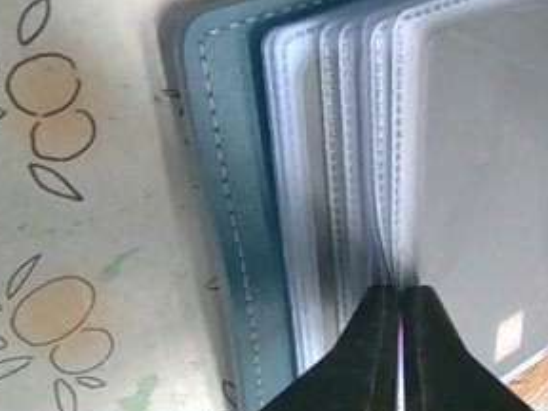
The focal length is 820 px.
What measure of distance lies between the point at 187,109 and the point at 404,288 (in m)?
0.051

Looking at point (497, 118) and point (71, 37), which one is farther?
point (497, 118)

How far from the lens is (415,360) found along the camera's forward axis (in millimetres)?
103

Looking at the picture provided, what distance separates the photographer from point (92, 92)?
0.122m

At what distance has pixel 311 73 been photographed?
13.0cm

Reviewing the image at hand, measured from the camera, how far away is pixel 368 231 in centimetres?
14.3

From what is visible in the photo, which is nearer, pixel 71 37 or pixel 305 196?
pixel 71 37

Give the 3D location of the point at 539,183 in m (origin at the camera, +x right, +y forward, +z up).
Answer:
(0.054, 0.162, 0.004)

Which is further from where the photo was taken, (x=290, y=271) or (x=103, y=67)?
(x=290, y=271)

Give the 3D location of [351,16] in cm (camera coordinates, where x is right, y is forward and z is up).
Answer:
(1.2, 12.7, 3.0)

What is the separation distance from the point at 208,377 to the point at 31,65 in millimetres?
68

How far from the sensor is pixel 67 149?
0.124m

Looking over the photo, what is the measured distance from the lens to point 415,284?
0.494ft

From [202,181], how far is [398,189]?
0.032 metres

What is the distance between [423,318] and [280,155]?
0.119 ft

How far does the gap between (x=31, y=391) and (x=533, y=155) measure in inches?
3.91

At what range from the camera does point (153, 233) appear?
0.137 meters

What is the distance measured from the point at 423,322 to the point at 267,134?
0.134 feet

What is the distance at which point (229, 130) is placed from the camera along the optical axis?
13.2 centimetres

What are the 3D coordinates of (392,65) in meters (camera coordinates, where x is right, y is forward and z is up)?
(0.019, 0.127, 0.022)

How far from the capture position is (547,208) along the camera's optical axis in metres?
0.167
